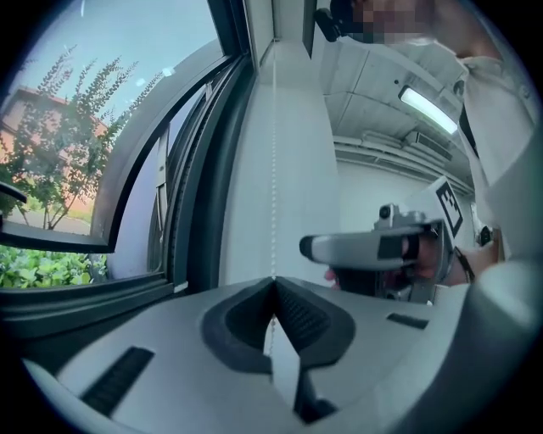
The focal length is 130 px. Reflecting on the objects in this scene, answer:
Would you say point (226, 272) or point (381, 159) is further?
point (381, 159)

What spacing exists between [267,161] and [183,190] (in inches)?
6.90

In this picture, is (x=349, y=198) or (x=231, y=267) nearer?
(x=231, y=267)

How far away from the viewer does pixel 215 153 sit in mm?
235

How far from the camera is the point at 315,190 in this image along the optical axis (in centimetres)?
24.3

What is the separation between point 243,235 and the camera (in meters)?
0.240

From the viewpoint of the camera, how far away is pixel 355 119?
4.705 feet

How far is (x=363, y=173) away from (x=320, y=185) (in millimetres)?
2390

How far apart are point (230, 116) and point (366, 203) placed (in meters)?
2.293

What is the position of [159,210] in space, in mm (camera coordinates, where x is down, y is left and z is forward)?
(-10, 211, 192)

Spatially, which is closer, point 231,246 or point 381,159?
point 231,246

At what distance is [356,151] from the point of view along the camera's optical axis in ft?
5.411

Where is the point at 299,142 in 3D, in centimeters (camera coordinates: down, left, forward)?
(-16.8, -6.3, 26.6)

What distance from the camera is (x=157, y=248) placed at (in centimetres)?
20.1

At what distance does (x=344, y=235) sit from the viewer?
0.094 meters

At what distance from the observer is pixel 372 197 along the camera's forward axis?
1.847 meters

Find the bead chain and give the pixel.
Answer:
[273, 169]

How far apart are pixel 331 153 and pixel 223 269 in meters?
0.335
